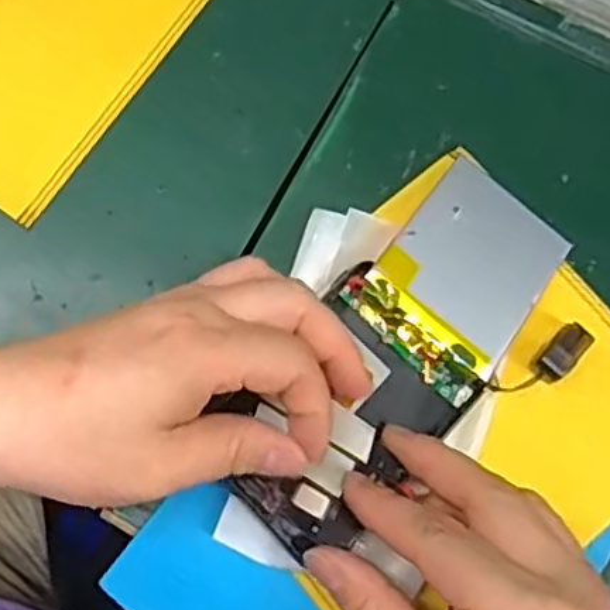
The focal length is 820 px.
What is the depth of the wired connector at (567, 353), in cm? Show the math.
Endpoints: (582, 326), (541, 379)
Actual size ≈ 2.8 cm
Size in pixels = √((582 - 541)² + (379 - 326)²) = 67 px
Depth = focal length × actual size / size in pixels = 820 × 2.8 / 67 = 34.3 cm
